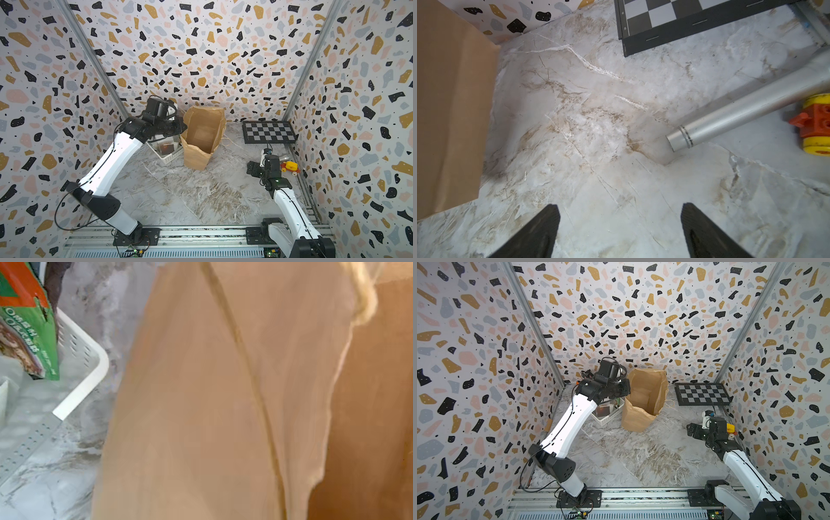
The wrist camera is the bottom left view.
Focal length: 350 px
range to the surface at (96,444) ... 40.8 centimetres
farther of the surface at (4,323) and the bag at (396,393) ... the surface at (4,323)
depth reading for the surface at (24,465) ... 39.1 centimetres
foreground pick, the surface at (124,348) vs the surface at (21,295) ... the surface at (21,295)
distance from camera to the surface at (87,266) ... 43.7 centimetres
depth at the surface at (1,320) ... 32.4 centimetres
